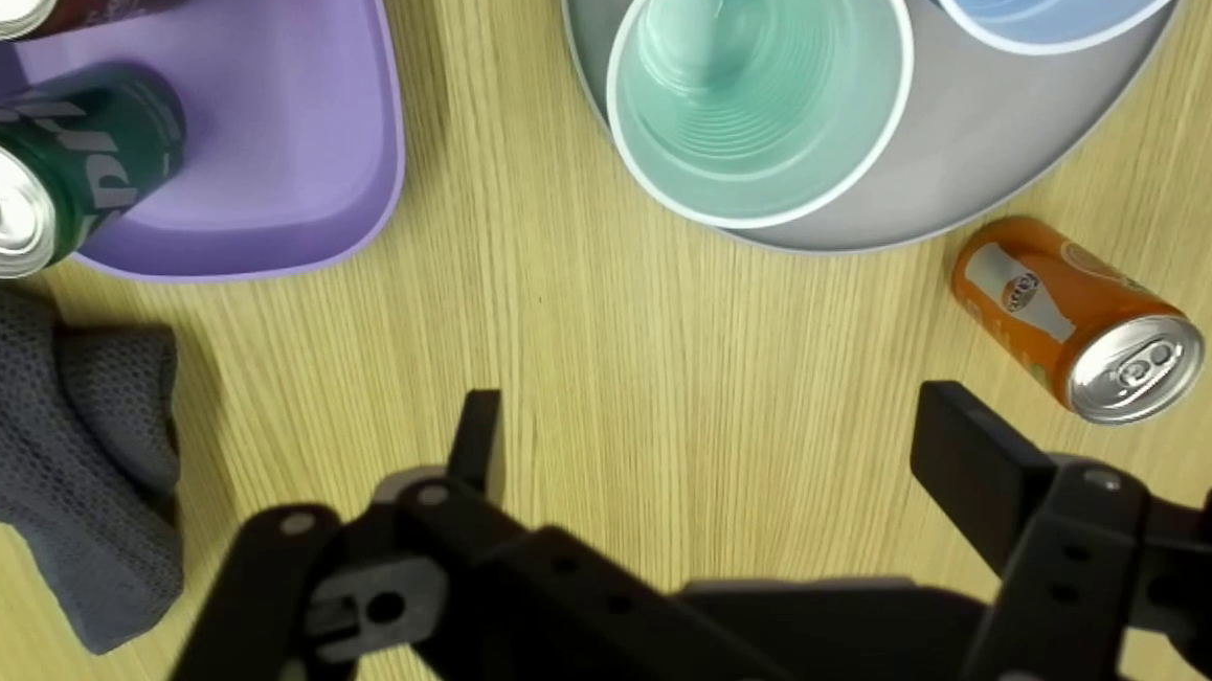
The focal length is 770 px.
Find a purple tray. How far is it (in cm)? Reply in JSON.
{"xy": [309, 182], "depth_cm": 36.5}
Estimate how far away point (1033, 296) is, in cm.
33.8
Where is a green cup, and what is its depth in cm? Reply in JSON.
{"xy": [763, 98], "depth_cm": 31.6}
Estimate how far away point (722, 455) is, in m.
0.445
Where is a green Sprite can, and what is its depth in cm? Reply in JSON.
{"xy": [88, 160], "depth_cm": 27.5}
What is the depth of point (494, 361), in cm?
41.3
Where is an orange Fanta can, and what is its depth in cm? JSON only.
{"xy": [1072, 316], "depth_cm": 31.5}
